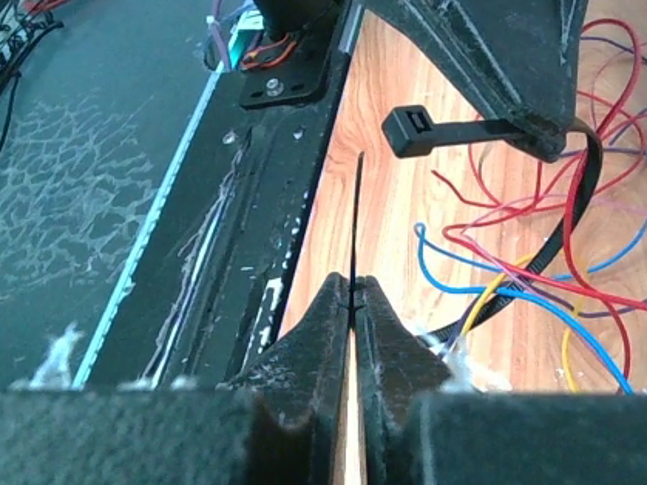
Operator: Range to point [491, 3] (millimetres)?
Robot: 125mm
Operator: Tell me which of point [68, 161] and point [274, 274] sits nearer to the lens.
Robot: point [274, 274]
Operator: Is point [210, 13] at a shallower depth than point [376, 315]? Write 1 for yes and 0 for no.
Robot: 0
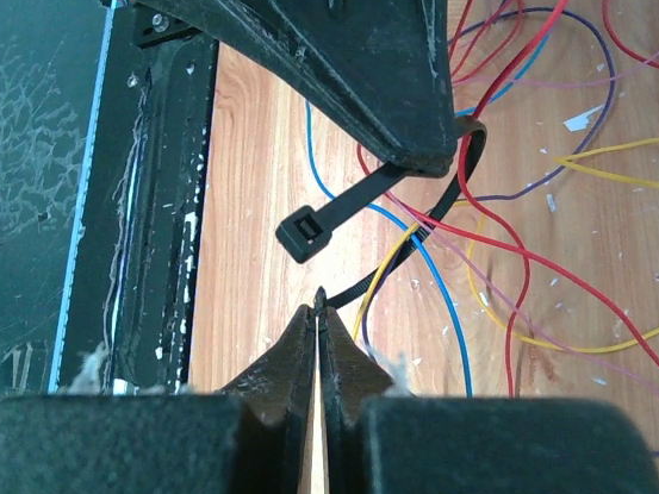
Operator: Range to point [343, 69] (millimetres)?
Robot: 90mm
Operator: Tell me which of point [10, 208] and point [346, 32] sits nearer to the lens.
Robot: point [346, 32]
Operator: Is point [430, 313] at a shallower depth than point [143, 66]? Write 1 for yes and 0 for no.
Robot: 1
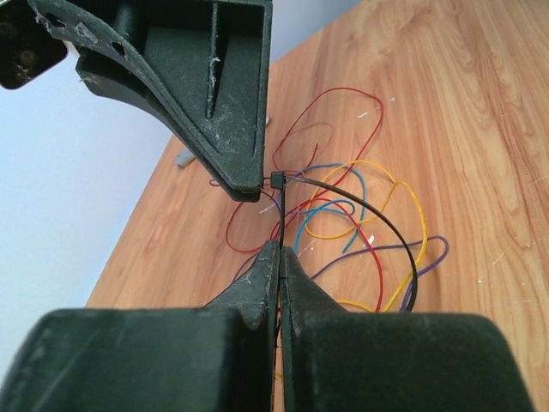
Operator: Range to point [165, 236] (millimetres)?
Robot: 513mm
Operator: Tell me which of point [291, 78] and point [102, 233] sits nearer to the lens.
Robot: point [291, 78]
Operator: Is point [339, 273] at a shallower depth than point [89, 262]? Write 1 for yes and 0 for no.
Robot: 1
